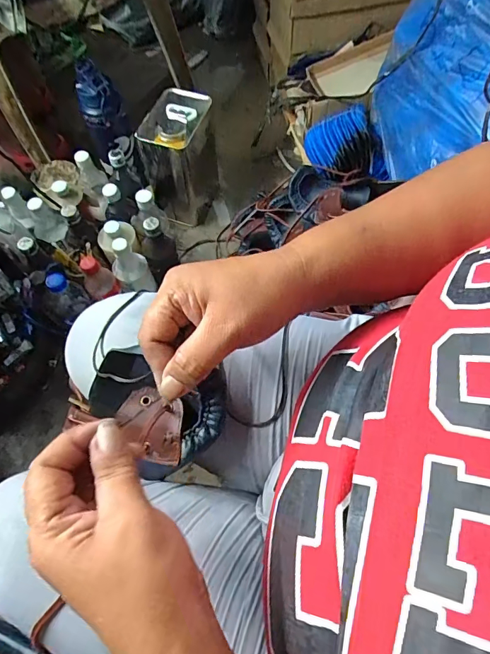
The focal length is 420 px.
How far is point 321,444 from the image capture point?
9.37 inches

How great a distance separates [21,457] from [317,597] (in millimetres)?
718

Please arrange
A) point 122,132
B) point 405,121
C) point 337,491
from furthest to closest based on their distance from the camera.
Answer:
point 122,132 → point 405,121 → point 337,491

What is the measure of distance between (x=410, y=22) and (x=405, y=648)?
0.78 metres

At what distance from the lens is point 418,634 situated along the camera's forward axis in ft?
0.45

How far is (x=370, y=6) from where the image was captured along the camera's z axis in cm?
88.5

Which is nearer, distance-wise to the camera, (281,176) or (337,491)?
(337,491)

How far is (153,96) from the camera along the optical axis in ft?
4.50

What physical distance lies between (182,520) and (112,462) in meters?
0.13

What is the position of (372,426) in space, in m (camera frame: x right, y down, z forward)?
(0.061, 0.047, 0.198)

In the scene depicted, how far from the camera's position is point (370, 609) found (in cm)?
15.4

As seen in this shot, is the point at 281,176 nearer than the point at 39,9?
No

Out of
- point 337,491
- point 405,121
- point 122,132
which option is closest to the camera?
point 337,491

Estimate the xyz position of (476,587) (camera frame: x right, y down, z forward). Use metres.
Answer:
(0.073, 0.082, 0.131)

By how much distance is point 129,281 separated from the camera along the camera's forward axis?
798 millimetres

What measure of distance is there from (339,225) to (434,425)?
0.491 ft

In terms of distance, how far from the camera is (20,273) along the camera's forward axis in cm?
84.4

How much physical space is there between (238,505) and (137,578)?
0.597 ft

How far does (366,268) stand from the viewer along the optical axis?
0.27m

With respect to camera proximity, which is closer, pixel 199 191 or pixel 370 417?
pixel 370 417

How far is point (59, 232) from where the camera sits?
2.790 feet

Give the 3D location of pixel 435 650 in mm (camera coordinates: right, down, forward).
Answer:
(60, 101, 131)

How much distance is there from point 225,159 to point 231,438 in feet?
2.67
